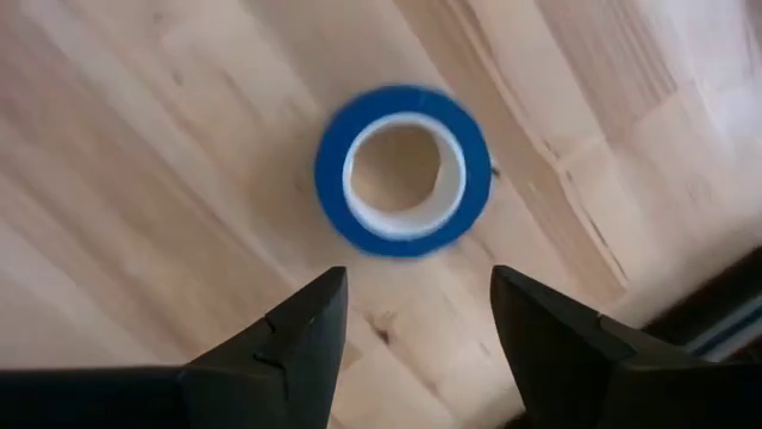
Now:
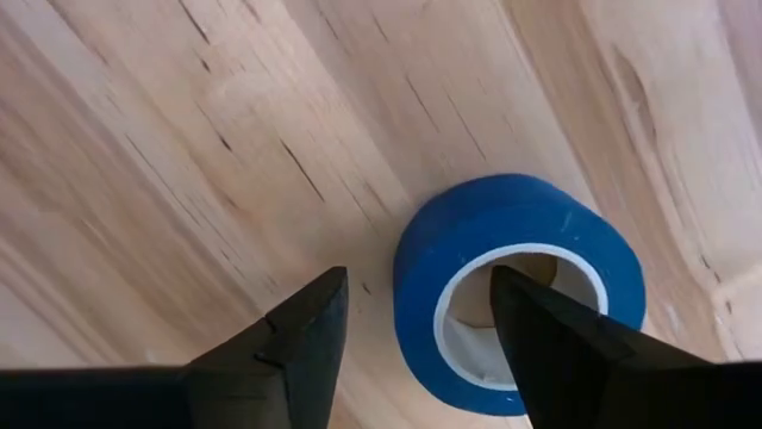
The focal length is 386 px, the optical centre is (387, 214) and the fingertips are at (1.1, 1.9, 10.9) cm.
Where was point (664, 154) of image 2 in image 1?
[499, 60]
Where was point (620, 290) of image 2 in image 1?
[470, 151]
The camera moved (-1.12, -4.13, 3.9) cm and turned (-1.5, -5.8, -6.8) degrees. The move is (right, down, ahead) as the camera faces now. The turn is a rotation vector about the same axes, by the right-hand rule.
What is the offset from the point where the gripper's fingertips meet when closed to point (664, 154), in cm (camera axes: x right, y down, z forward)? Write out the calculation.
Match in image 1: (499, 60)
Lens distortion: small
Without the rotation = (499, 60) rotated by (1.5, 5.8, 6.8) degrees = (563, 60)
Disparity in x = 563 - 664 = -101 px
Pixels from centre = 563 - 387 = 176 px
Depth = (focal length · move right - pixels from centre · move ahead) / disparity = (386 · (-1.12) - 176 · 3.9) / (-101) = (-432.32 - 686.4) / (-101) = -1118.72 / (-101) = 11.1 cm
Right of the camera ≈ 8.1 cm
Down from the camera ≈ -1.8 cm
From the fingertips = (right, down, depth) - fingertips = (8.1, -1.8, 11.1) - (1.1, 1.9, 10.9) = (7.0, -3.7, 0.2) cm
Is that point where the fingertips would close? no
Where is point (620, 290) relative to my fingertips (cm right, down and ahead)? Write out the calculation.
Match in image 1: (470, 151)
Lens distortion: small
Without the rotation = (470, 151) rotated by (1.5, 5.8, 6.8) degrees = (520, 152)
Disparity in y = 152 - 290 = -138 px
Pixels from centre = 152 - 214 = -62 px
Depth = (focal length · move down - pixels from centre · move ahead) / disparity = (386 · (-4.13) - (-62) · 3.9) / (-138) = (-1594.18 - (-241.8)) / (-138) = -1352.38 / (-138) = 9.8 cm
Right of the camera = (x - centre x) · depth / focal length = (620 - 387) · 9.8 / 386 = 5.9 cm
Down from the camera = (y - centre y) · depth / focal length = (290 - 214) · 9.8 / 386 = 1.9 cm
From the fingertips = (right, down, depth) - fingertips = (5.9, 1.9, 9.8) - (1.1, 1.9, 10.9) = (4.8, 0.0, -1.1) cm
Is that point where the fingertips would close? maybe
